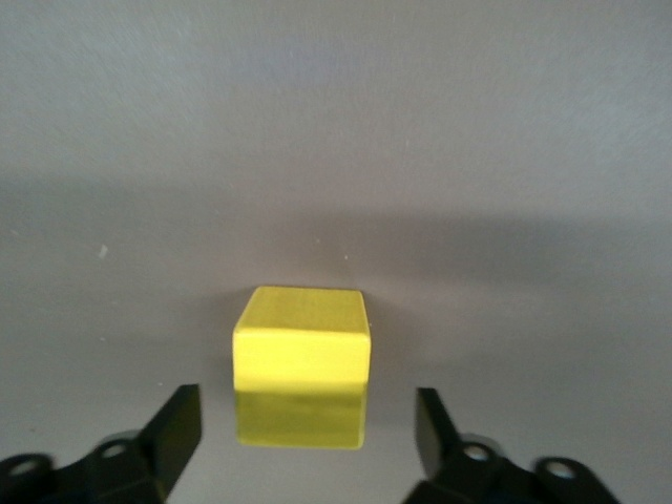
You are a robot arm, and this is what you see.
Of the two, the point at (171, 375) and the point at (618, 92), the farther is the point at (171, 375).
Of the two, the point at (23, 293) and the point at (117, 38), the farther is the point at (23, 293).
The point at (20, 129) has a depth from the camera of 17.1 centimetres.
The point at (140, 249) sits 18.5 centimetres from the camera.
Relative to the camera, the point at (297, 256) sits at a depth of 18.6 centimetres.
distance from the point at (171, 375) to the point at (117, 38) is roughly 15.3 centimetres
